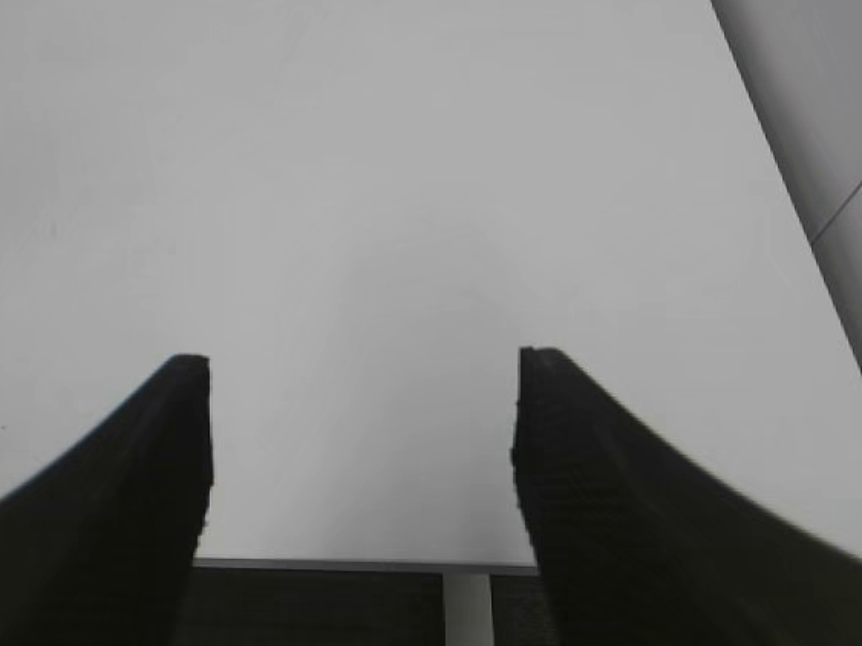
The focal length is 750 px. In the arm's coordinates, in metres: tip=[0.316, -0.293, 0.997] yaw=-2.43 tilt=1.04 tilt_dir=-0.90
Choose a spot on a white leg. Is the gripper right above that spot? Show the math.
White leg: at (466, 610)
Going straight down, the gripper lands at: (318, 638)
Error right in the picture: about 0.074 m
Error up in the picture: about 0.021 m
Picture right, in the arm's axes = (cos(yaw), sin(yaw)) = (cos(-2.43), sin(-2.43)) = (-0.757, -0.653)
Picture up, in the arm's axes = (-sin(yaw), cos(yaw)) = (0.653, -0.757)
Move = error right * picture right + error up * picture up = 0.074 * (-0.757, -0.653) + 0.021 * (0.653, -0.757) = (-0.042, -0.064) m
New position = tip + move = (0.316, -0.293) + (-0.042, -0.064) = (0.274, -0.357) m
Length of the move = sqrt((-0.042)^2 + (-0.064)^2) = 0.077 m
Lined up (within 0.02 m)? 0.077 >= 0.02, so no
